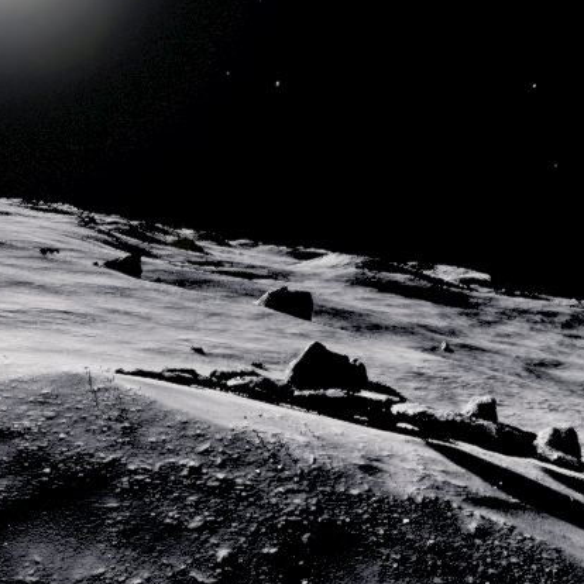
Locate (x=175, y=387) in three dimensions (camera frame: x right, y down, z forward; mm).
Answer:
(-1708, 1410, 6332)

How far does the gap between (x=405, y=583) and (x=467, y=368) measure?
70516 mm

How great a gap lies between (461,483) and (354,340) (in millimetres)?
72142

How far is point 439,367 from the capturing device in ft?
210

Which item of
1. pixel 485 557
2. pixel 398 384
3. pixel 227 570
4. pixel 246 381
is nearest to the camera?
pixel 227 570

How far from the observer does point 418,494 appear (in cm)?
442

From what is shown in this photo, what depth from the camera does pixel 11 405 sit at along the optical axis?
4.30 meters

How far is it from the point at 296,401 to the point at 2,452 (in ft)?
21.1

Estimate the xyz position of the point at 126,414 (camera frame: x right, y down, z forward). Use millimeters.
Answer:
(-1804, 1339, 4618)

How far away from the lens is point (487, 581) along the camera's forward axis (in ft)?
11.6

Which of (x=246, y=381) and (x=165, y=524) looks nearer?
(x=165, y=524)

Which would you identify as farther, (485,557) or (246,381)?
(246,381)

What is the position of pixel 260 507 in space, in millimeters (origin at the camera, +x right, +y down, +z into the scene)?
(-277, 1864, 3736)

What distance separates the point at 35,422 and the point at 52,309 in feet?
183

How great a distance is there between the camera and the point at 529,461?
26.5ft

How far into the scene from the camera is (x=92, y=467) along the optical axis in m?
3.70

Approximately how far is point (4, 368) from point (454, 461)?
19.8 feet

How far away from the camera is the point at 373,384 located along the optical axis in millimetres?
46463

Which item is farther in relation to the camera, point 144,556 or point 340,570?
point 340,570

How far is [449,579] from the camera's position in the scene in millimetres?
3481

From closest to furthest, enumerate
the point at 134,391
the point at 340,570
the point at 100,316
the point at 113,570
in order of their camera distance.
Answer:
the point at 113,570 < the point at 340,570 < the point at 134,391 < the point at 100,316

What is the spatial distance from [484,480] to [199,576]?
4119mm

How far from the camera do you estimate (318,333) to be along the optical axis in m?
77.2
